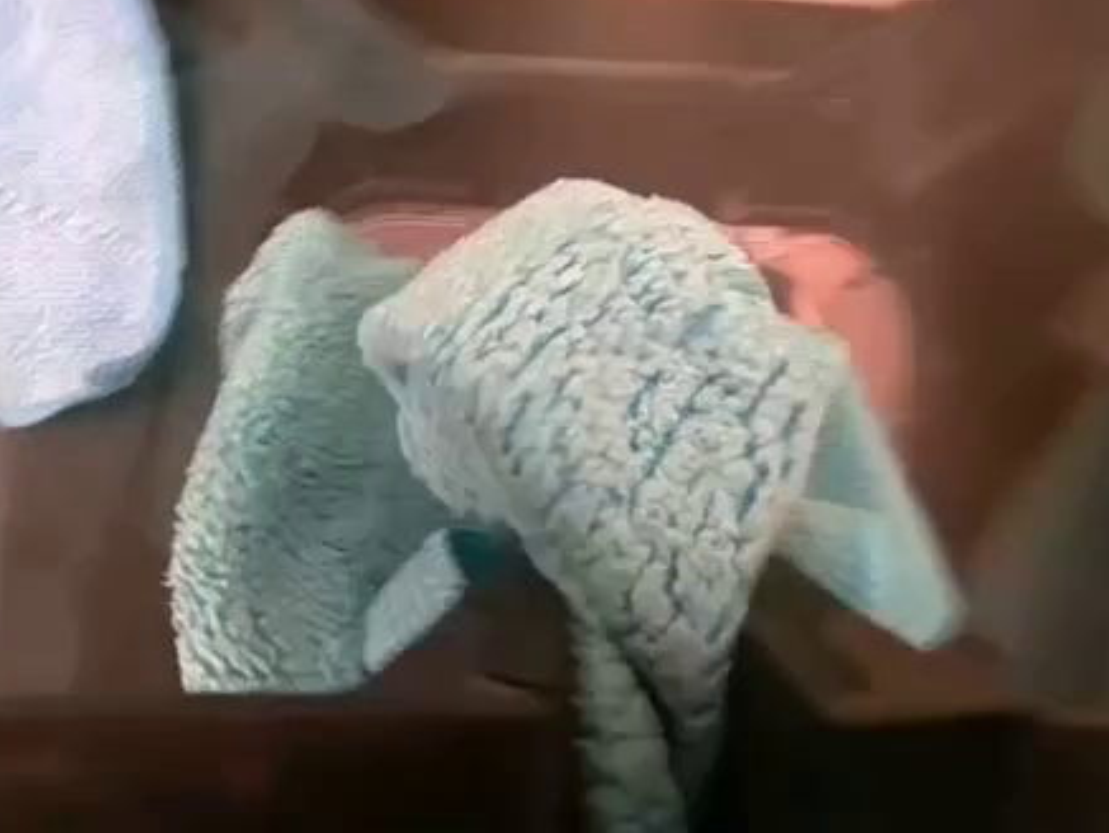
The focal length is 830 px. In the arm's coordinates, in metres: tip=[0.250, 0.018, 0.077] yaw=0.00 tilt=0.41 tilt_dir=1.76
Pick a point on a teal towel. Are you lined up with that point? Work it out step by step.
Teal towel: at (569, 427)
Spot straight below the gripper: (620, 473)
Offset right in the image ≈ -0.006 m
Offset up in the image ≈ 0.013 m
Image right, in the arm's axes = (cos(yaw), sin(yaw)) = (cos(0.00), sin(0.00)) = (1.000, 0.000)
Image up, in the arm's axes = (-sin(yaw), cos(yaw)) = (0.000, 1.000)
Move = offset right × image right + offset up × image up = -0.006 × (1.000, 0.000) + 0.013 × (0.000, 1.000) = (-0.006, 0.013) m
Target = tip + move = (0.250, 0.018) + (-0.006, 0.013) = (0.244, 0.031) m
Distance to move = √((-0.006)² + 0.013²) = 0.014 m
Lined up (within 0.02 m)? 0.014 < 0.02, so yes
